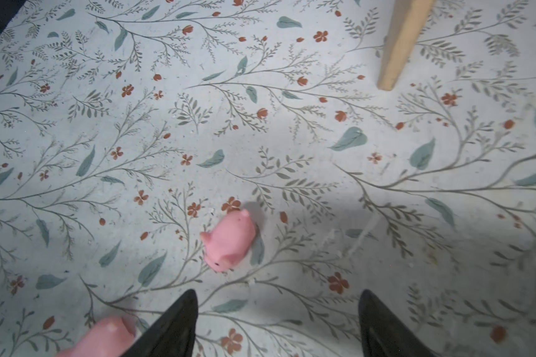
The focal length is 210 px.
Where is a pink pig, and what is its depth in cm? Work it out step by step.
Location: (227, 242)
Opposite edges: (204, 259), (253, 224)
Size in pixels = √((253 − 204)² + (259 − 224)²) = 60 px
Actual size ≈ 4.3 cm
Depth = focal length × actual size / size in pixels = 210 × 4.3 / 60 = 15.1 cm
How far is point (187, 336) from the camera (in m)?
0.077
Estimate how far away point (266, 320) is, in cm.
15.7
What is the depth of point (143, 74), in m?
0.257
